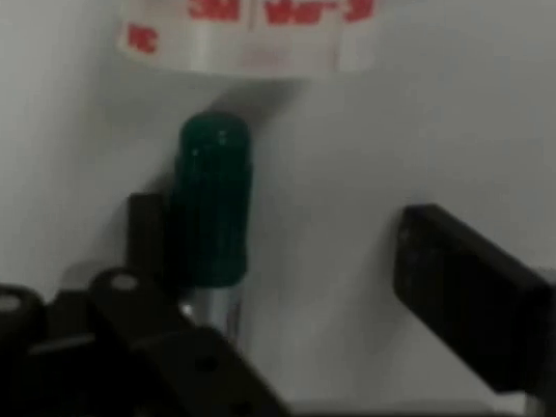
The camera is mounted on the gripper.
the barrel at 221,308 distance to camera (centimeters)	16.2
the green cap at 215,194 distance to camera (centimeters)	15.5
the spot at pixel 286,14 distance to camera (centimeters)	11.4
